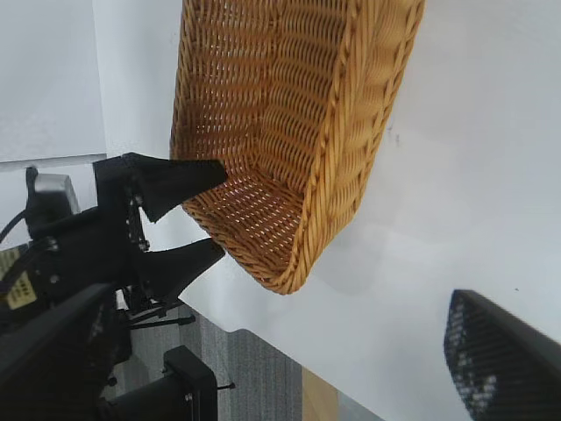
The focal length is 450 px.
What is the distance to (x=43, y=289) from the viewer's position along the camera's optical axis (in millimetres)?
266

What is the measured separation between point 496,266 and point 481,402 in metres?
0.188

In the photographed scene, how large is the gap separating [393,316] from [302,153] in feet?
0.479

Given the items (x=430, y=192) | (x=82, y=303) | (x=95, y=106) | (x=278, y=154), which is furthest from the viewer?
(x=95, y=106)

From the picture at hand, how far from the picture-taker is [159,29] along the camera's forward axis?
0.540 m

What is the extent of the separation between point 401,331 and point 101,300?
10.44 inches

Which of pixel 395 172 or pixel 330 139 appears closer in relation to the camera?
pixel 330 139

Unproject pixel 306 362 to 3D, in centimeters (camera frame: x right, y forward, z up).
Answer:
(2.1, 41.5, -14.9)

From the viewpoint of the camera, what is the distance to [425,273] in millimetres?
309

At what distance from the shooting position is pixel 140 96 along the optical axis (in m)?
0.595

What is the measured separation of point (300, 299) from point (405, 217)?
0.141m

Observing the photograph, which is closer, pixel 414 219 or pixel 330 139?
pixel 330 139

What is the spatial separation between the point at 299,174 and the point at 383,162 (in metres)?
0.082

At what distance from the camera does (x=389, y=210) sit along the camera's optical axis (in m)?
0.324

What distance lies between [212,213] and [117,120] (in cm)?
37.4

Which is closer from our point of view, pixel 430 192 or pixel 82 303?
pixel 82 303

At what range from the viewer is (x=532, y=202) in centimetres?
25.3

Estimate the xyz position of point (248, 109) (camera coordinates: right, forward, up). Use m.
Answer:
(-0.031, 0.398, 0.081)

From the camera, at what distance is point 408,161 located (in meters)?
0.308

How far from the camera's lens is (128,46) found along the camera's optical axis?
1.983 feet

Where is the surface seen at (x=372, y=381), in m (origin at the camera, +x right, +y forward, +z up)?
(0.070, 0.356, -0.142)

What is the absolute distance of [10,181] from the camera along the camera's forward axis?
0.742 metres

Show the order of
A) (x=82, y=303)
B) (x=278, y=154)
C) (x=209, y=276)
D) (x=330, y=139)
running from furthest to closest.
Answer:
(x=209, y=276) → (x=278, y=154) → (x=330, y=139) → (x=82, y=303)
